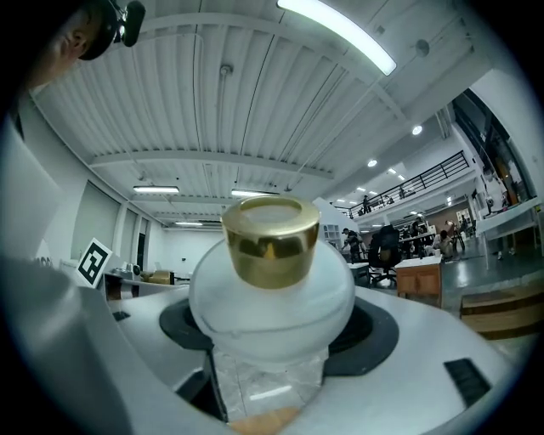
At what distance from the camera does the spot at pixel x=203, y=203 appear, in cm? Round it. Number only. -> 352
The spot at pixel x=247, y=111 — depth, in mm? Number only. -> 1378
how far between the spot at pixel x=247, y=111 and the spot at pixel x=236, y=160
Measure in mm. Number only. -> 870
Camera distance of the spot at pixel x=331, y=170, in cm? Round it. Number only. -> 277
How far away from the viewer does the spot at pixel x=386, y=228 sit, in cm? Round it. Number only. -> 224
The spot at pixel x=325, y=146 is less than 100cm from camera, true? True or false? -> False.
